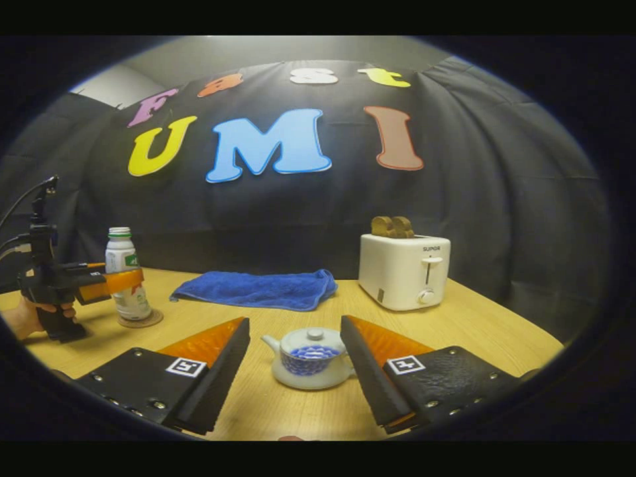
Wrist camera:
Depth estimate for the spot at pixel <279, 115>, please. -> 496 mm or so.
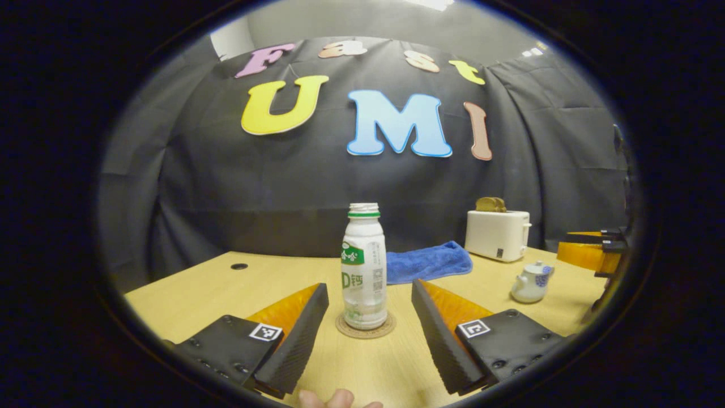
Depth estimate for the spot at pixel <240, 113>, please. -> 531 mm or so.
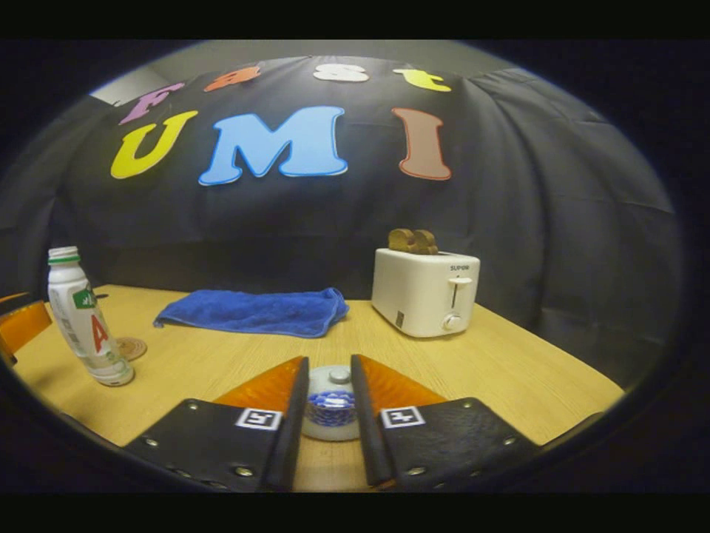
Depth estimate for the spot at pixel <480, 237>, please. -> 574 mm or so.
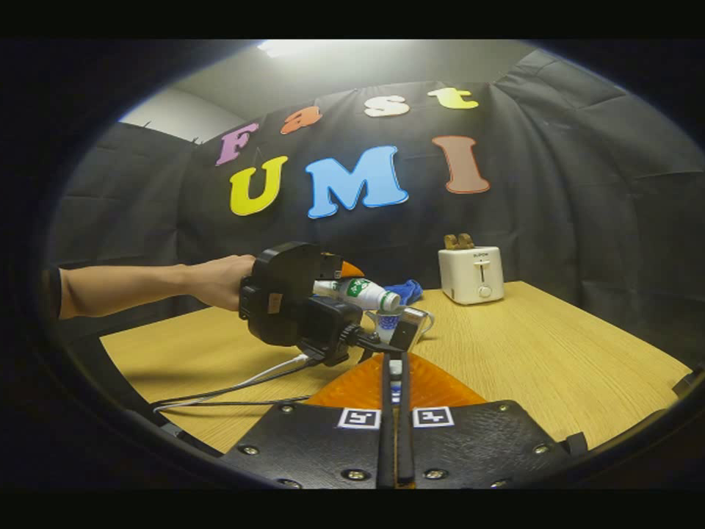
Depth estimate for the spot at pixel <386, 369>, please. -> 109 mm or so.
